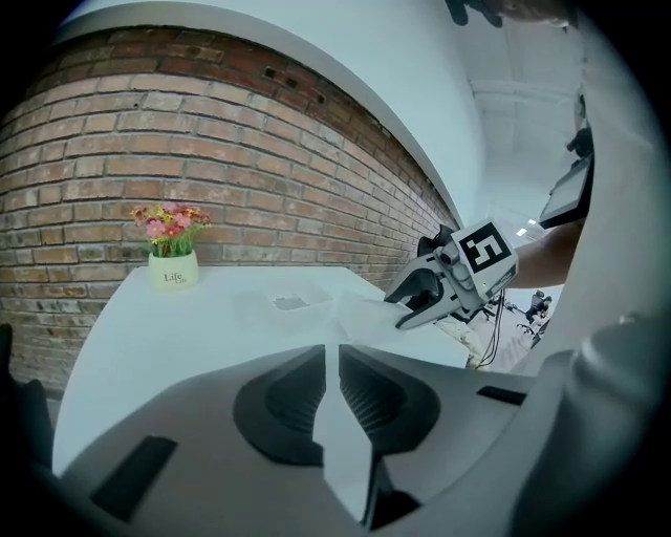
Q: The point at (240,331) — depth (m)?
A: 0.247 meters
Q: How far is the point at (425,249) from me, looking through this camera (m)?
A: 0.945 meters
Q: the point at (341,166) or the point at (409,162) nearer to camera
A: the point at (341,166)
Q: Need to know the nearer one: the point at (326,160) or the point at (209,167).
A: the point at (209,167)
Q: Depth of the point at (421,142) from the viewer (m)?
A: 0.580 meters
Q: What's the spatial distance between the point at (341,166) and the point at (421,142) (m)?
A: 0.443 meters
